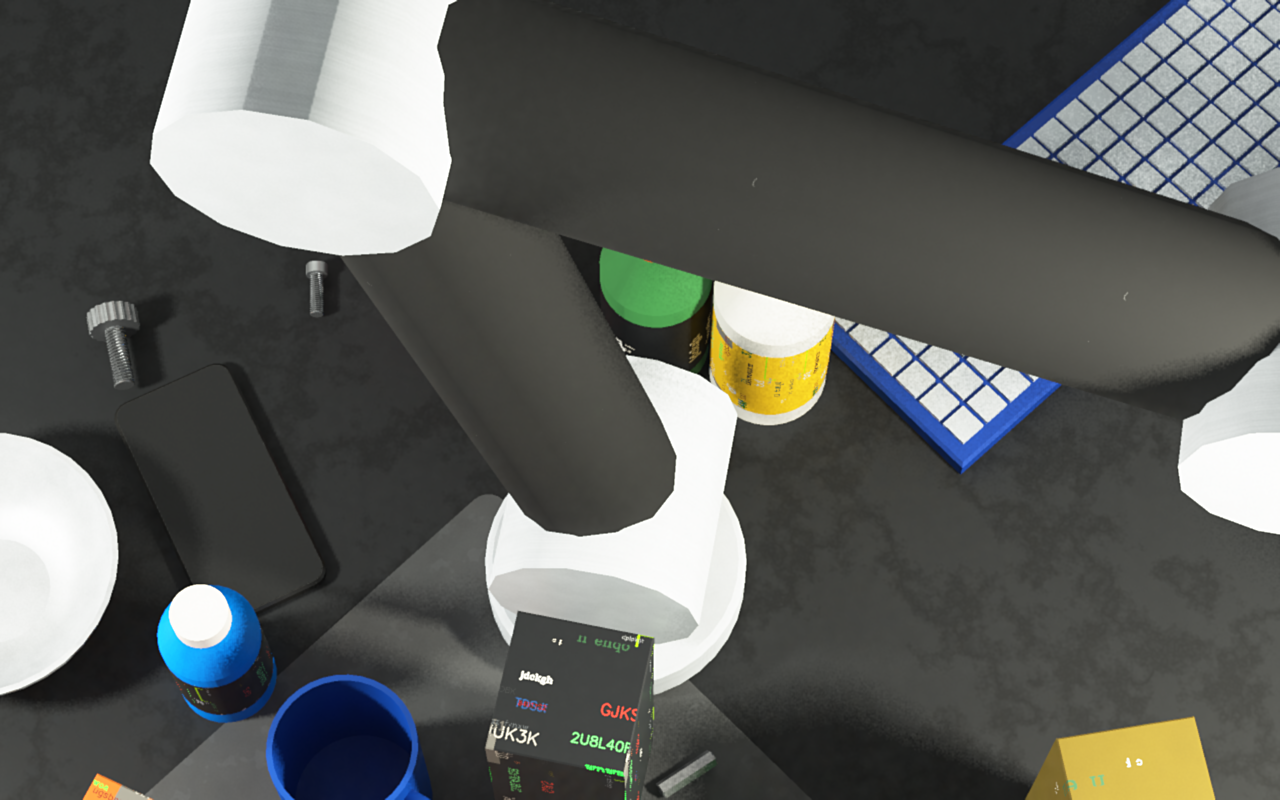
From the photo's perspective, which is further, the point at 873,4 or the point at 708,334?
the point at 873,4

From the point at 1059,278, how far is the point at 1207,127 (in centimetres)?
61.0

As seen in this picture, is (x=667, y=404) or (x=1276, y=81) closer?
(x=667, y=404)

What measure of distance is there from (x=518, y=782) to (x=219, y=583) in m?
0.257

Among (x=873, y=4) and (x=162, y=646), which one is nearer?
(x=162, y=646)

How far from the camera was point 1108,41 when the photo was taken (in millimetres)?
1655

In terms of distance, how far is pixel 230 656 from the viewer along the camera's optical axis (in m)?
1.413

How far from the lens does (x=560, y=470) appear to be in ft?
4.177

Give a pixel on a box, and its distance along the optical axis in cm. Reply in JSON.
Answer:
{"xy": [572, 713], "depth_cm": 130.1}

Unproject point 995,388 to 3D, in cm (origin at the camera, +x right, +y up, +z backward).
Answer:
(20.2, 0.7, -154.9)

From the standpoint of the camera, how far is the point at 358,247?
1.039 metres

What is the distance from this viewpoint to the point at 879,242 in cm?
102.7

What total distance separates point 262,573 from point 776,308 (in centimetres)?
32.5

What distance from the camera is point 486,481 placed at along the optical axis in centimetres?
154.3

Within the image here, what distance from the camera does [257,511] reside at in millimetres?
1527

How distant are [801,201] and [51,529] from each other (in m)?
0.653

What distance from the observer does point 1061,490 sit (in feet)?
5.054

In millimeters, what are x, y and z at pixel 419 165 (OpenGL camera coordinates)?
(-79, 84, -975)
